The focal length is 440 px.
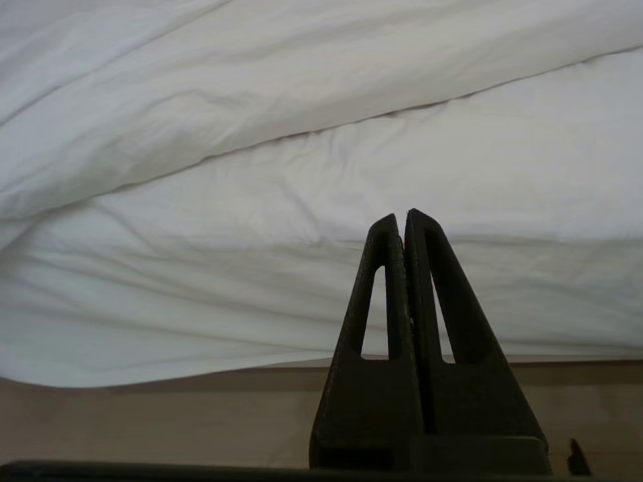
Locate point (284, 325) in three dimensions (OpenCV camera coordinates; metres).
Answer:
(-0.045, 0.105, 0.551)

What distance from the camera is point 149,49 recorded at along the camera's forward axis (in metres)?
0.48

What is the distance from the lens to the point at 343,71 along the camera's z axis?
472 millimetres

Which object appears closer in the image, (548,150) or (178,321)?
(548,150)

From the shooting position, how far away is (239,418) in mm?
875

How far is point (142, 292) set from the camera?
0.54 meters

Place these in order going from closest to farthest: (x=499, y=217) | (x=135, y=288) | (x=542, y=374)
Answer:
(x=499, y=217), (x=135, y=288), (x=542, y=374)

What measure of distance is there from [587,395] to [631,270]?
20.00 inches

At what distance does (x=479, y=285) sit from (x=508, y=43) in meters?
0.29

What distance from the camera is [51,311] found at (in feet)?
1.93

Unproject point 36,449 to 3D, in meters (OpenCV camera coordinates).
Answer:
(-0.550, 0.406, 0.896)

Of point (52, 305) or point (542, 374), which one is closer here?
point (52, 305)

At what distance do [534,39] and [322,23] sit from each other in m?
0.25

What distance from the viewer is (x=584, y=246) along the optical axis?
16.68 inches

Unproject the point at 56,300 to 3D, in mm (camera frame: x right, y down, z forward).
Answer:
(-320, 72, 561)

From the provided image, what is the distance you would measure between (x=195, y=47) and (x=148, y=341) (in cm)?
37.3

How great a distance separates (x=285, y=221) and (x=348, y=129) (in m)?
0.13

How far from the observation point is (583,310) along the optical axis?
472 mm

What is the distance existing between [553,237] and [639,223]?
0.09m

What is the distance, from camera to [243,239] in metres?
0.47

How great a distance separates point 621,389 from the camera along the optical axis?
807mm

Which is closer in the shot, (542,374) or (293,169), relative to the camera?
(293,169)

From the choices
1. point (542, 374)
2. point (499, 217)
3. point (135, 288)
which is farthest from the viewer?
point (542, 374)
